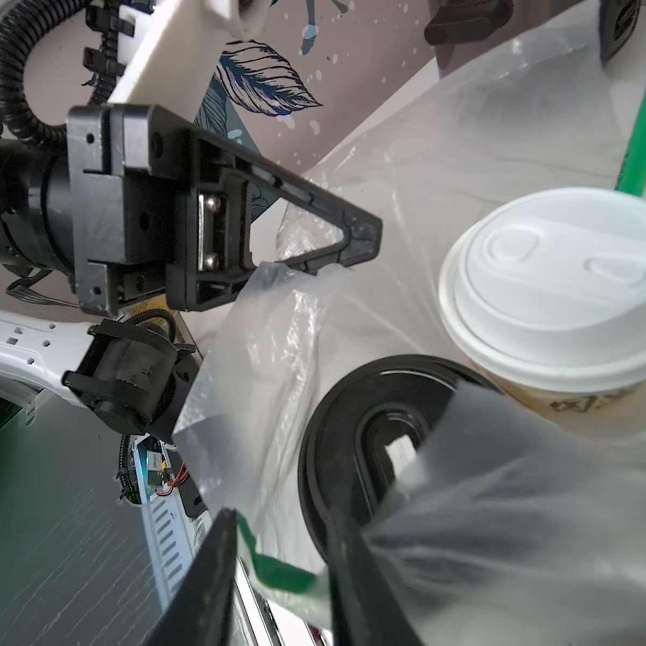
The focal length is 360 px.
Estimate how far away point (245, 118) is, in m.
0.605
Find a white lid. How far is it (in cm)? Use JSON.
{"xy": [576, 283], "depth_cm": 12.4}
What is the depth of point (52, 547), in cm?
42.4
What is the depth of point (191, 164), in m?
0.131
